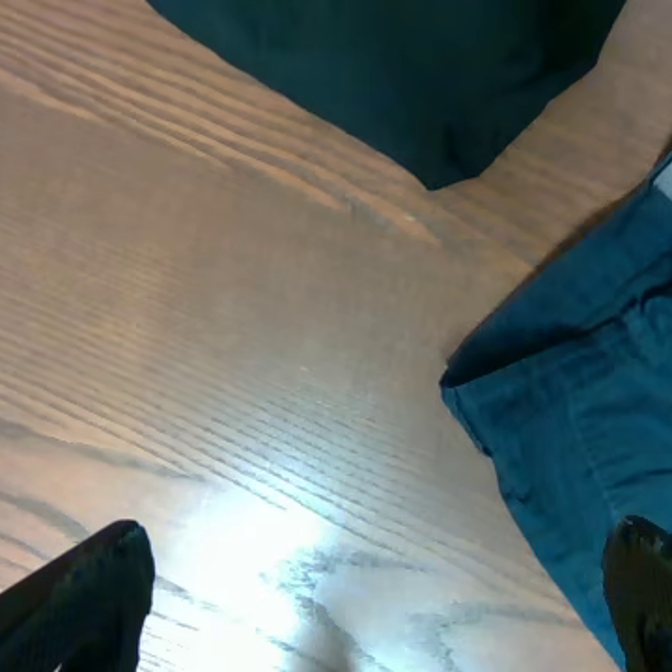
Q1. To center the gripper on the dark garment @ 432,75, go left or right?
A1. right

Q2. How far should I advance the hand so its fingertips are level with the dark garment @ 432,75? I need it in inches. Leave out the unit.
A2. 11.4

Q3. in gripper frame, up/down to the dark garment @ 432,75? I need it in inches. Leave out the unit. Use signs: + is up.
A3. 2.2

